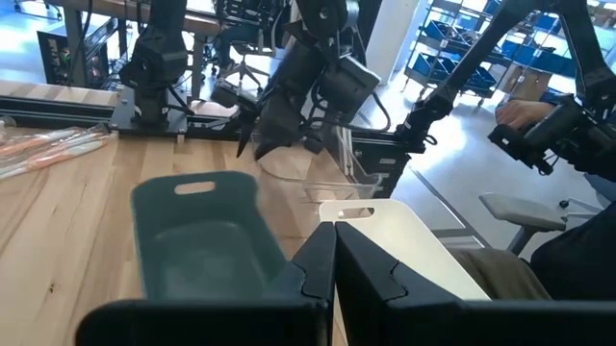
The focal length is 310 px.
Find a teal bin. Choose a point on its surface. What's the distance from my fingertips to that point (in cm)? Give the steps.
Where the fingertips would meet: at (338, 230), depth ≈ 11.0 cm
Teal bin: at (210, 255), depth ≈ 36.4 cm
Ahead = object depth − fingertip depth = 36.4 − 11.0 = 25.4 cm
Right of the fingertips ≈ -12.7 cm
Down from the fingertips ≈ 7.4 cm
Straight-line distance = √(ahead² + right² + down²) = √(25.4² + (-12.7)² + 7.4²) = 29.3 cm
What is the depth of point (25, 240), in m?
0.338
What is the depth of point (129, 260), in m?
0.350
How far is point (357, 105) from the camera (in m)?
0.419
